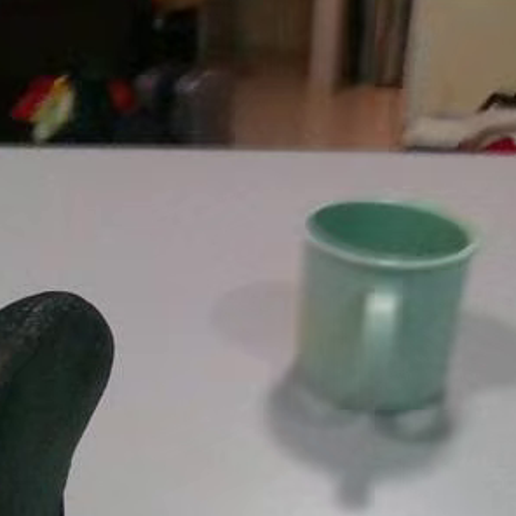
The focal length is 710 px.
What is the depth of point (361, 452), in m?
0.31
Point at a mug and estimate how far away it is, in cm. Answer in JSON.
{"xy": [384, 304], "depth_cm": 30.1}
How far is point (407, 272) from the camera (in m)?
0.29
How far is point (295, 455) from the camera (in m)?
0.30
